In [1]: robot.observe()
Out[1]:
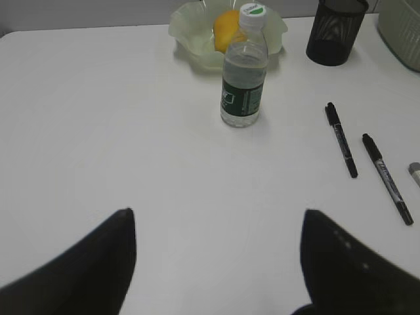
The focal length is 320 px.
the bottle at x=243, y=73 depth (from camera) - 41.5 centimetres.
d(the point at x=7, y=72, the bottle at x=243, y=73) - 42.4 centimetres.
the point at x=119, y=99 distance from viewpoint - 52.6 centimetres.
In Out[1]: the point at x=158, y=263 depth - 35.4 centimetres.
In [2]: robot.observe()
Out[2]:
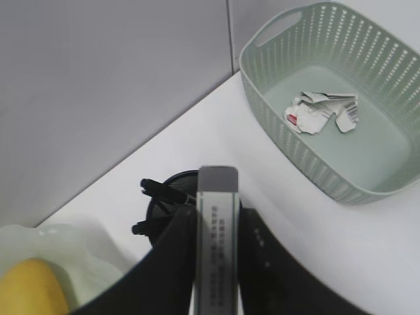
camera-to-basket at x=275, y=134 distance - 35.4 centimetres.
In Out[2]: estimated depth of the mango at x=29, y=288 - 30.6 centimetres.
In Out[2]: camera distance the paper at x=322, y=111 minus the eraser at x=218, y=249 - 29.2 centimetres.
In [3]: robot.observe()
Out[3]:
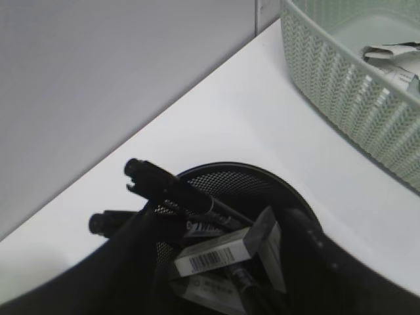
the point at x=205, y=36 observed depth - 26.9 centimetres.
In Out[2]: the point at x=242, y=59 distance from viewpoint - 34.8 centimetres.
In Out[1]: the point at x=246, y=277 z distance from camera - 34.6 centimetres.
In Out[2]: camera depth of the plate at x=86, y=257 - 31.0 centimetres.
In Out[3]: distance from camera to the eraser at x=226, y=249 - 13.8 centimetres.
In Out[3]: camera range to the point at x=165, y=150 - 26.9 centimetres.
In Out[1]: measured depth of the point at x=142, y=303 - 32.7 centimetres.
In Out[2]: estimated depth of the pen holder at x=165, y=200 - 28.0 centimetres.
